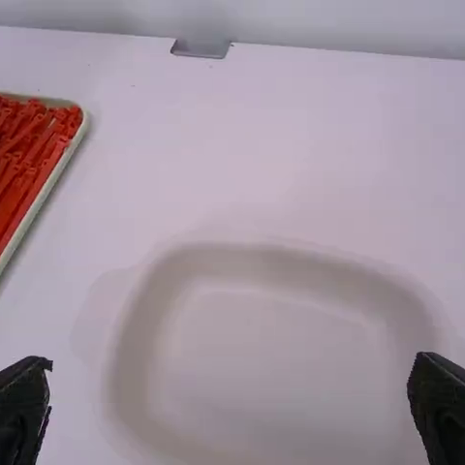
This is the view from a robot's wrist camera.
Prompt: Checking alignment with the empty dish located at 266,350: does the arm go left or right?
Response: right

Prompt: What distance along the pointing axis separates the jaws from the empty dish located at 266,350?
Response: 12.3 centimetres

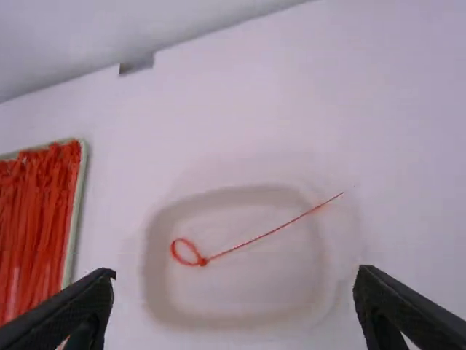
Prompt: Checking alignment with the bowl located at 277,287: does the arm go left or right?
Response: right

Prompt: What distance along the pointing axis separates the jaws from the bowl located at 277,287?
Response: 13.6 centimetres

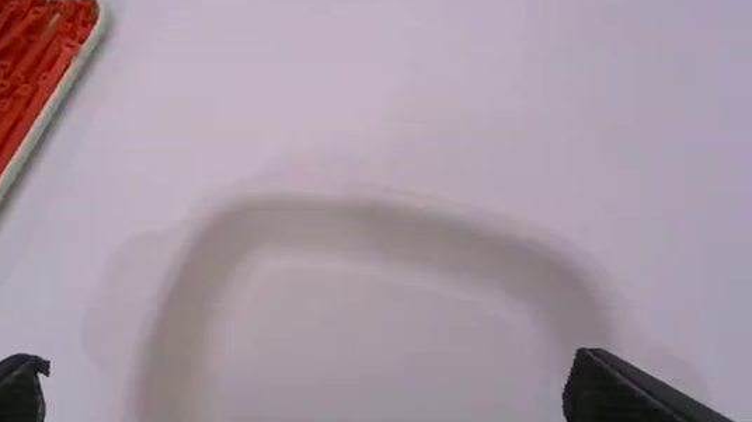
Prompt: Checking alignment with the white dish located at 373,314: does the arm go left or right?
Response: right

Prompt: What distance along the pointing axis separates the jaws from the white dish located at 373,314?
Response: 13.5 centimetres

